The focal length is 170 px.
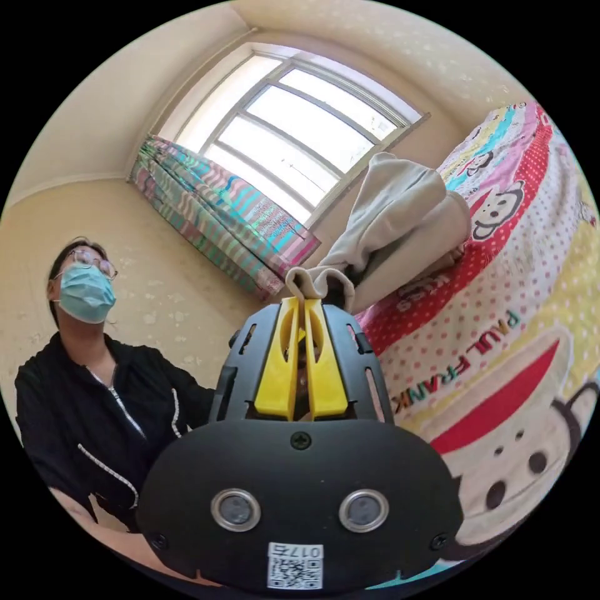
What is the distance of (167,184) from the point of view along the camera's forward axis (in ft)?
3.46

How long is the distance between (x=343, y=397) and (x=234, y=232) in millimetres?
1338

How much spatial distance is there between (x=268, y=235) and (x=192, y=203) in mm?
700

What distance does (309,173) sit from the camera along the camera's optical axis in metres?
1.25

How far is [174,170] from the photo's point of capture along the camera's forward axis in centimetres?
102.8

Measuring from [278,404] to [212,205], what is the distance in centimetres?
153.7

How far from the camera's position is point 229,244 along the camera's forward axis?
1.14 m

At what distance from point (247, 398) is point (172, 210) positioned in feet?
6.51

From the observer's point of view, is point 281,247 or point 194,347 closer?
point 194,347

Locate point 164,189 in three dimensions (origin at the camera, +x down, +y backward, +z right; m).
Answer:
(-1.071, -1.092, -1.236)

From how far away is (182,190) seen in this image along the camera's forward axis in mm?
1061

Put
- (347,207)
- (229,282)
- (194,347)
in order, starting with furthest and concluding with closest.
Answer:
(229,282)
(347,207)
(194,347)

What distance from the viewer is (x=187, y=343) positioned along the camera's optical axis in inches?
34.09

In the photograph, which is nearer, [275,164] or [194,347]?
[194,347]

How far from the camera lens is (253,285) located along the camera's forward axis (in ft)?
4.89

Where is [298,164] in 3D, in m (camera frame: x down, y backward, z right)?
(-1.239, -1.223, -0.007)

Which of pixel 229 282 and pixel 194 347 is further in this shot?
pixel 229 282

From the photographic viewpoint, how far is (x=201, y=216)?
111.3 centimetres

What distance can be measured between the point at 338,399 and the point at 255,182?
69.84 inches

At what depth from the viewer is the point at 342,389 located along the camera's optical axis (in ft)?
0.21

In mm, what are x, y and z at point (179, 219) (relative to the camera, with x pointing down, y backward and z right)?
(-838, -1317, -1148)

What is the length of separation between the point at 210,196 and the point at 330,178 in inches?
39.79

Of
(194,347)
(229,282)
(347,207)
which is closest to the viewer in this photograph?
(194,347)
